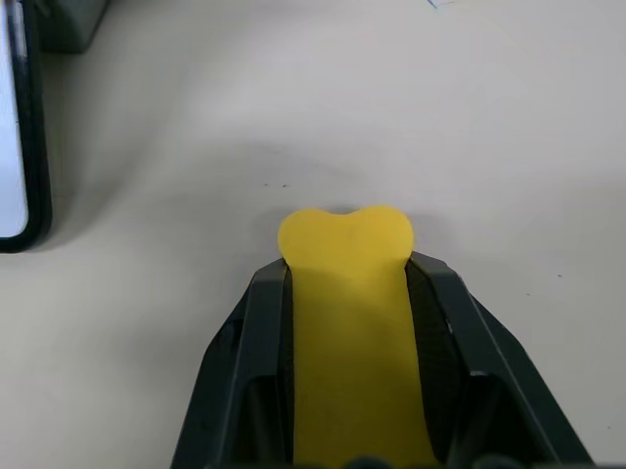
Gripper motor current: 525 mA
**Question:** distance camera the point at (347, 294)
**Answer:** 8.9 cm.

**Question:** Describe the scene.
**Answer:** A dark gripper points down at a pale, lightly marked surface, with a smooth yellow object between its jaws. At the upper left, part of a dark-edged device with a light screen is visible, next to a dark grey object.

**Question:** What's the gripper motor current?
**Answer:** 525 mA

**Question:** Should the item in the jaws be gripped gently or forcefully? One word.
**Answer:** Gently

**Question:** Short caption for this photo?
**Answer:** Yellow object between dark gripper jaws

